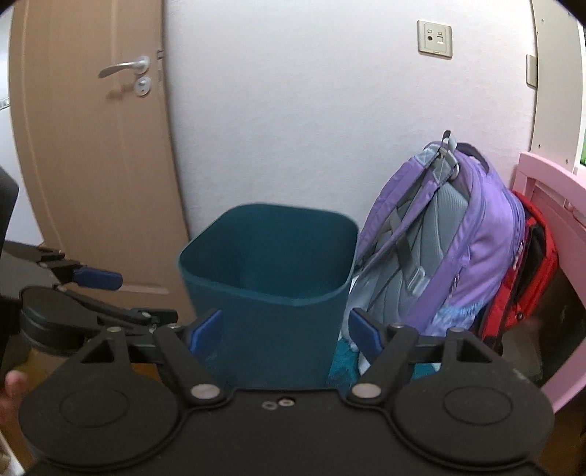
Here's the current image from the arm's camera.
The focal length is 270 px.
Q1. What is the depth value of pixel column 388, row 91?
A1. Approximately 51.8 cm

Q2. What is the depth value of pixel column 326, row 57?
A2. Approximately 51.6 cm

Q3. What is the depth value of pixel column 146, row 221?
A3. Approximately 79.2 cm

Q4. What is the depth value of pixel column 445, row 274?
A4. Approximately 36.7 cm

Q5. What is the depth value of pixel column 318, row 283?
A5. Approximately 51.6 cm

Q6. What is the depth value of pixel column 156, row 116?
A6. Approximately 61.1 cm

